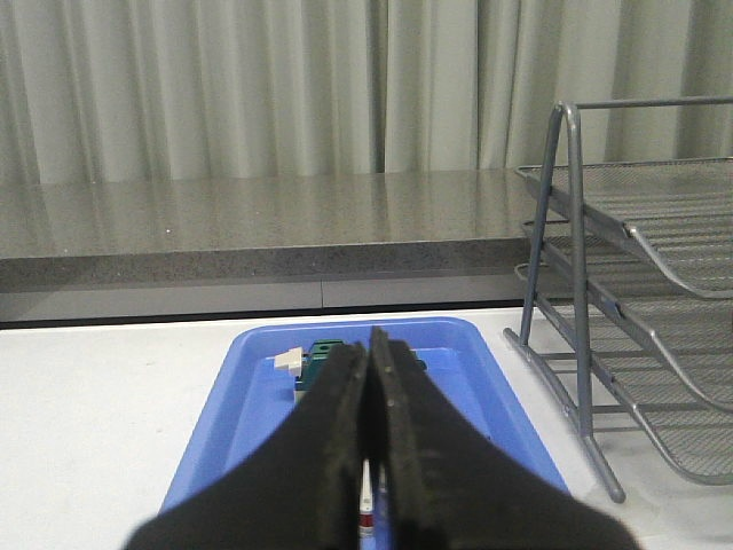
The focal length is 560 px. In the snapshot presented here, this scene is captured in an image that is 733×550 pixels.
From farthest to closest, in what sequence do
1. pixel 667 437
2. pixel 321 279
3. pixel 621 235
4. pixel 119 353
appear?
1. pixel 321 279
2. pixel 119 353
3. pixel 667 437
4. pixel 621 235

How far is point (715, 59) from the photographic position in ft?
4.069

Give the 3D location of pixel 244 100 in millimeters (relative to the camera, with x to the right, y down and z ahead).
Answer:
(-271, -329, 1241)

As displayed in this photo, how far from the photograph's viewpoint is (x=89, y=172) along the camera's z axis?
130.0 cm

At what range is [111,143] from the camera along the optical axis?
1.243 metres

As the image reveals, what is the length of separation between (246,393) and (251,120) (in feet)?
2.796

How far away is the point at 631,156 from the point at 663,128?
89 mm

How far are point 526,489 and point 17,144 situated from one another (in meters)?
1.469

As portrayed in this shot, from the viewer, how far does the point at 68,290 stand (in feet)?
2.351

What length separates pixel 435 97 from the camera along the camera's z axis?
125.0 centimetres

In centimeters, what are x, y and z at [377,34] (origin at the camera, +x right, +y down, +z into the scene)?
(2.2, -47.8, 125.6)

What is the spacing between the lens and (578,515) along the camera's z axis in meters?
0.063

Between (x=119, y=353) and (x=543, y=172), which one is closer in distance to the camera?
(x=543, y=172)

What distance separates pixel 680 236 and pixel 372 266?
36.4 cm

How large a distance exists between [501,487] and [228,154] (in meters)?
1.288

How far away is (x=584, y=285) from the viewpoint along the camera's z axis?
0.433 metres

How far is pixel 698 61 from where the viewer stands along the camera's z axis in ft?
4.107

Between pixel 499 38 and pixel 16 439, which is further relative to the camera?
pixel 499 38

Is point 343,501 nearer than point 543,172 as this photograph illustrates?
Yes

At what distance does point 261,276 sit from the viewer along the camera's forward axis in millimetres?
722

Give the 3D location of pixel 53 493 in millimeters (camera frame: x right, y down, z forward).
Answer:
(-236, 183, 424)

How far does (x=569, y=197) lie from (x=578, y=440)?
0.201 metres

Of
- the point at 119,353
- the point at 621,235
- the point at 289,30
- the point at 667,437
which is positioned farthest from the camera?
the point at 289,30
